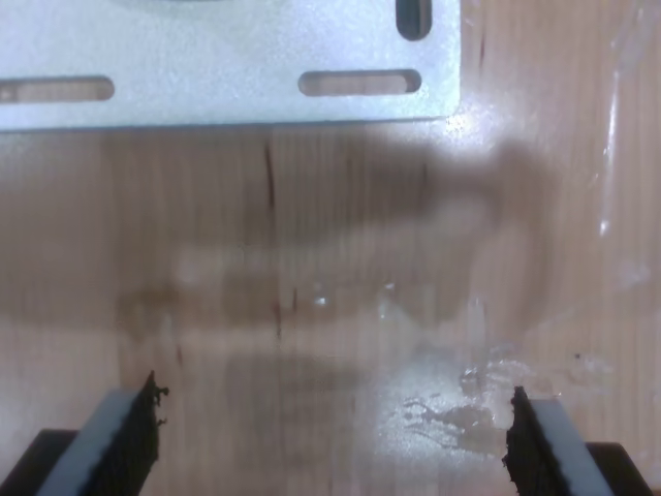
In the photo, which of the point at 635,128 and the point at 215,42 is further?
the point at 635,128

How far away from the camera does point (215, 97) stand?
14.6 cm

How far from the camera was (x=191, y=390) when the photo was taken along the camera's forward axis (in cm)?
16.8

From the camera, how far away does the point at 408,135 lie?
0.161 metres

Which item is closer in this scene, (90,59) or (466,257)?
(90,59)

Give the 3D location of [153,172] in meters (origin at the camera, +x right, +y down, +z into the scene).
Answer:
(-0.046, -0.018, 0.157)

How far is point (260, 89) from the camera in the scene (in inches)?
5.77

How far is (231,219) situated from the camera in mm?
161

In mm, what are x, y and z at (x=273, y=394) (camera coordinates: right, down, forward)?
(-18, 40, 171)

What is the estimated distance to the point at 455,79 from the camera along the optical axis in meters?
0.152

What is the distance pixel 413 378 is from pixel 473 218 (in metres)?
0.047

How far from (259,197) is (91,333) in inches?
2.20

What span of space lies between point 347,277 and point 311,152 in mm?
34

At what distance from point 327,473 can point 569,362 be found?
0.075m

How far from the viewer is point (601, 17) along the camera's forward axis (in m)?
0.161

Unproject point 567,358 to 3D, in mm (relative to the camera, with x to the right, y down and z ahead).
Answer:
(64, 31, 178)

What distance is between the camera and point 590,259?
0.173 meters

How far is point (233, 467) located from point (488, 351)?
0.077 m

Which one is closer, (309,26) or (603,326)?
(309,26)

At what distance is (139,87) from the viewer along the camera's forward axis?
0.144 meters

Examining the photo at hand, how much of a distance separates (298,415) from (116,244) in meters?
0.066
